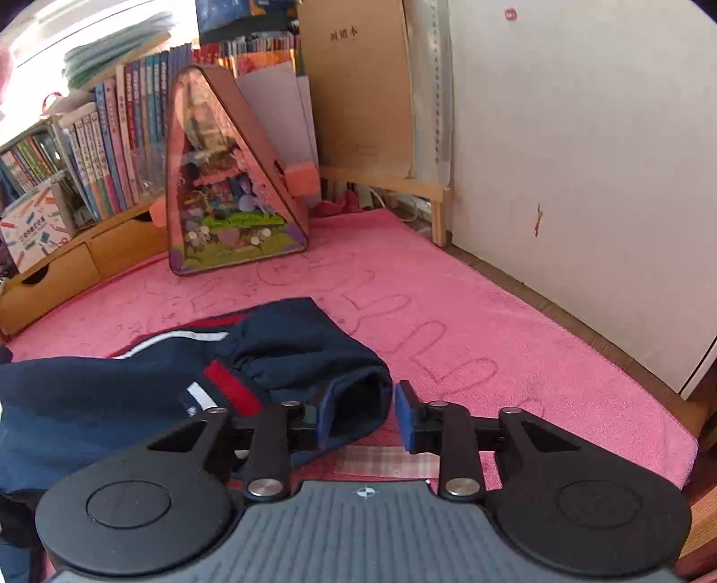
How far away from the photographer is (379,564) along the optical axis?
0.130 ft

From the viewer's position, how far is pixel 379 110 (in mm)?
342

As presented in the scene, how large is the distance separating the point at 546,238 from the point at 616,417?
0.547 ft

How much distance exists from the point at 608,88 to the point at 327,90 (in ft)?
1.10

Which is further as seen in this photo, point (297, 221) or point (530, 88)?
point (297, 221)

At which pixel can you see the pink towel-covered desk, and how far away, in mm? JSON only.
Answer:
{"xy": [448, 314], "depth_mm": 280}

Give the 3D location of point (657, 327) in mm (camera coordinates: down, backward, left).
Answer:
(13, -195, -228)

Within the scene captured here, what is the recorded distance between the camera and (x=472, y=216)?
34.0 centimetres

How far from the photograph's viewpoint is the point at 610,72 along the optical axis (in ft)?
0.48

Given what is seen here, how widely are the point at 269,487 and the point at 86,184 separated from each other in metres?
0.55

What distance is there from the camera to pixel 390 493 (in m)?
0.06

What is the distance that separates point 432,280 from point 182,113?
0.31 m

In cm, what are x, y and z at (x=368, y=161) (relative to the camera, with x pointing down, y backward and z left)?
(-18.2, -39.1, -0.2)

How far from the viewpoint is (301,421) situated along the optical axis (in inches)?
3.55

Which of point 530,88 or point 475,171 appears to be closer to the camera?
point 530,88

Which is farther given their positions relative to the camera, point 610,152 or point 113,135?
point 113,135

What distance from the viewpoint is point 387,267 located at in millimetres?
344

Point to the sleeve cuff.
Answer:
[314, 359]

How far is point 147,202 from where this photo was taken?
0.41 metres
